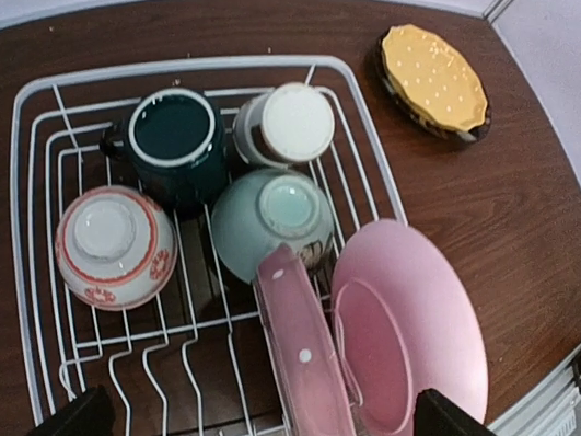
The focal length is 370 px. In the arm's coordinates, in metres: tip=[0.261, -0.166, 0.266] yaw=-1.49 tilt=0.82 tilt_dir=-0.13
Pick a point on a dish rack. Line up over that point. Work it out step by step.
Dish rack: pixel (179, 360)
Spot straight below the gripper: (205, 375)
Error right in the image ≈ -0.025 m
Error up in the image ≈ 0.013 m
Image right, in the arm's axes = (cos(yaw), sin(yaw)) = (cos(-1.49), sin(-1.49)) = (0.081, -0.997)
Image up, in the arm's axes = (-sin(yaw), cos(yaw)) = (0.997, 0.081)
Move = error right × image right + error up × image up = -0.025 × (0.081, -0.997) + 0.013 × (0.997, 0.081) = (0.011, 0.026) m
Target = tip + move = (0.261, -0.166) + (0.011, 0.026) = (0.272, -0.140) m
Distance to move = √(0.011² + 0.026²) = 0.028 m
Already lined up (within 0.02 m)? 0.028 ≥ 0.02, so no
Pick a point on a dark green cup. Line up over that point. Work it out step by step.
Dark green cup: pixel (173, 136)
Spot straight below the gripper: (205, 375)
Error right in the image ≈ -0.041 m
Error up in the image ≈ 0.176 m
Image right, in the arm's axes = (cos(yaw), sin(yaw)) = (cos(-1.49), sin(-1.49)) = (0.081, -0.997)
Image up, in the arm's axes = (-sin(yaw), cos(yaw)) = (0.997, 0.081)
Move = error right × image right + error up × image up = -0.041 × (0.081, -0.997) + 0.176 × (0.997, 0.081) = (0.172, 0.055) m
Target = tip + move = (0.261, -0.166) + (0.172, 0.055) = (0.433, -0.111) m
Distance to move = √(0.172² + 0.055²) = 0.181 m
Already lined up (within 0.02 m)? 0.181 ≥ 0.02, so no
